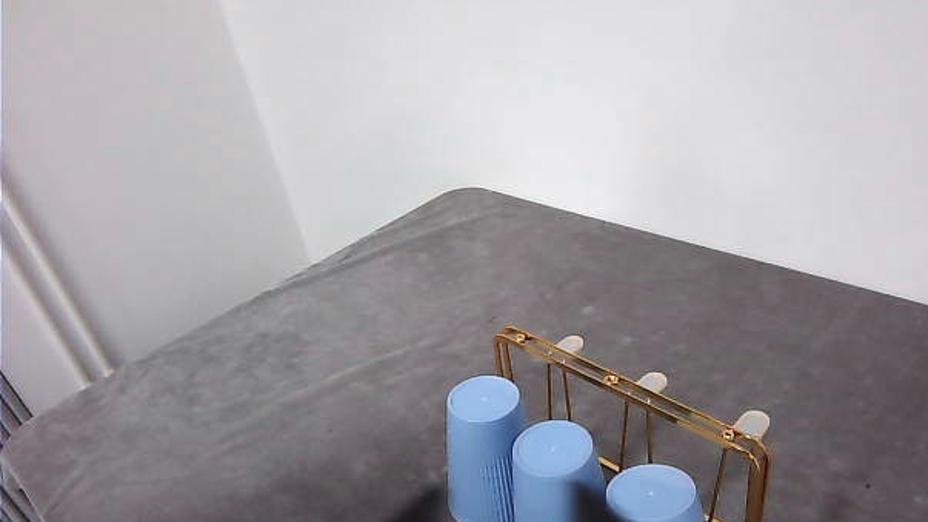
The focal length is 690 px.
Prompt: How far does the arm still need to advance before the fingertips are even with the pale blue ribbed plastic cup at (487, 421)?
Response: That'd be 350 mm.

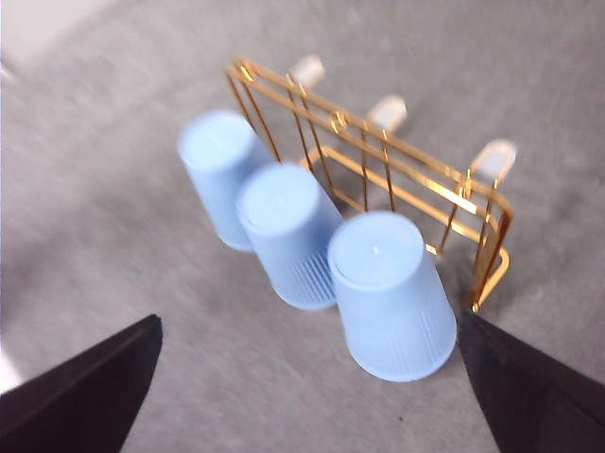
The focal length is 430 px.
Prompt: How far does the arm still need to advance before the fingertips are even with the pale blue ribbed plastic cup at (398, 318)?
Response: That'd be 113 mm.

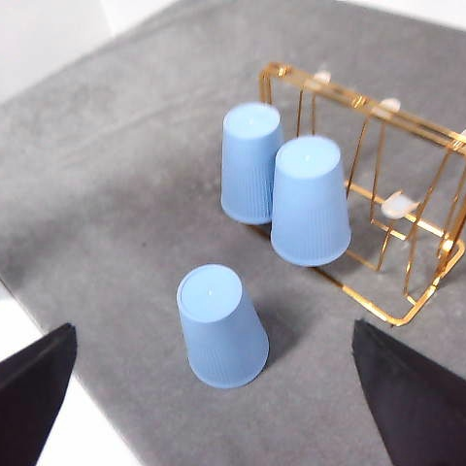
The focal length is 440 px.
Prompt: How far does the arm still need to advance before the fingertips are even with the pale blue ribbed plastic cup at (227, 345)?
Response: That'd be 203 mm.

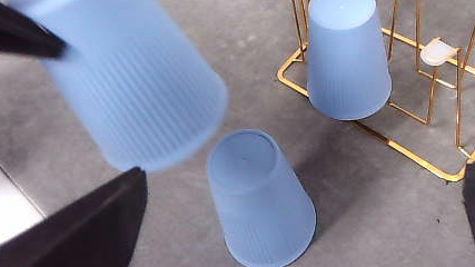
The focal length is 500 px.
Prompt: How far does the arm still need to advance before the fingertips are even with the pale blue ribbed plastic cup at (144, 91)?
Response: That'd be 113 mm.

